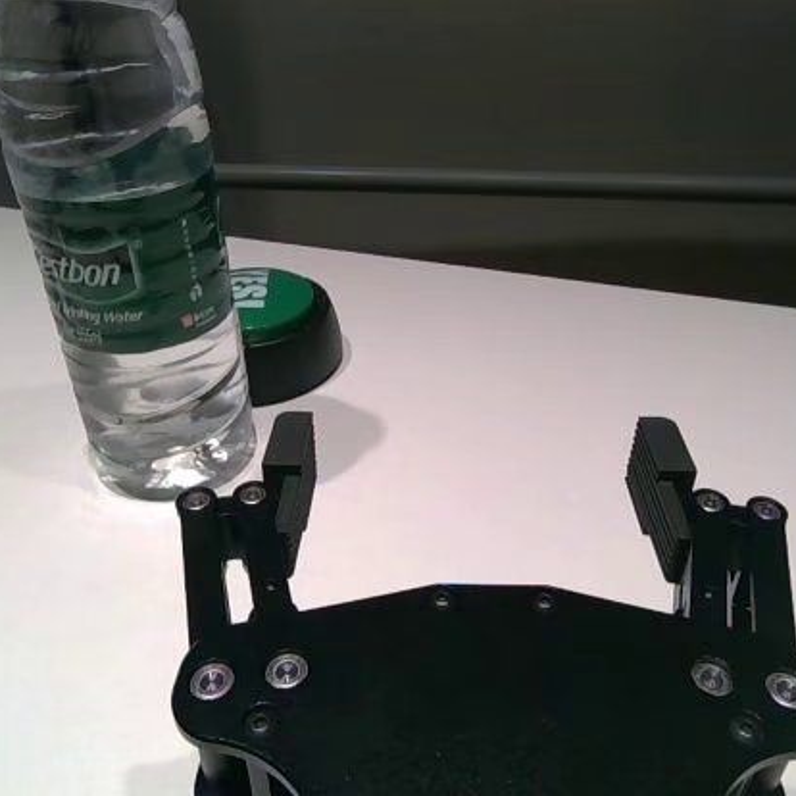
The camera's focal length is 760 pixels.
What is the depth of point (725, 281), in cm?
91.1
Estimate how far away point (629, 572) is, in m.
0.252
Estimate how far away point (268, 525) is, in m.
0.136
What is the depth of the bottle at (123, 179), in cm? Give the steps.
Physical span ~ 5.9 cm
Endpoints: (18, 200), (214, 161)
Apparent span = sqrt((214 - 18)**2 + (200 - 161)**2) = 200 px
Distance from the camera = focal length * physical span / apparent span = 760 * 5.9 / 200 = 22.4 cm
